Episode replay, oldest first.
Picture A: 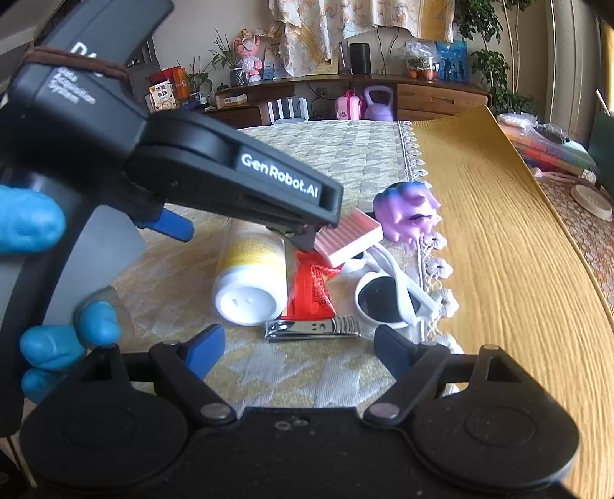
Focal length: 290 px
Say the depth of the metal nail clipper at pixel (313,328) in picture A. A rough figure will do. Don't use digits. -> Seventeen centimetres
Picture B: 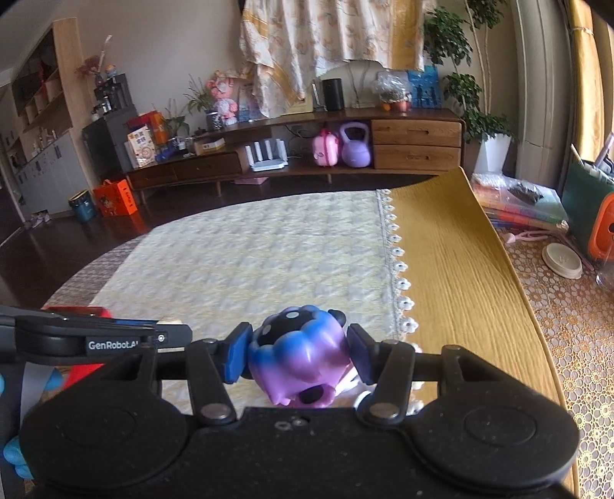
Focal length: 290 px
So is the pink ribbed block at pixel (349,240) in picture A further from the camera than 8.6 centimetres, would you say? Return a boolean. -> True
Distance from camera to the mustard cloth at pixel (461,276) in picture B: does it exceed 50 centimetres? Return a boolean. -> False
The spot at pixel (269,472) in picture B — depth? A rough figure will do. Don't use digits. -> Four centimetres
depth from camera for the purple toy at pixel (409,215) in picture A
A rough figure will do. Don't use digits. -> Nineteen centimetres
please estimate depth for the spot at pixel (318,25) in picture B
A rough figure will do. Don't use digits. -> One hundred twenty-five centimetres
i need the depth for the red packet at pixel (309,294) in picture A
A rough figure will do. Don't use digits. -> Eighteen centimetres
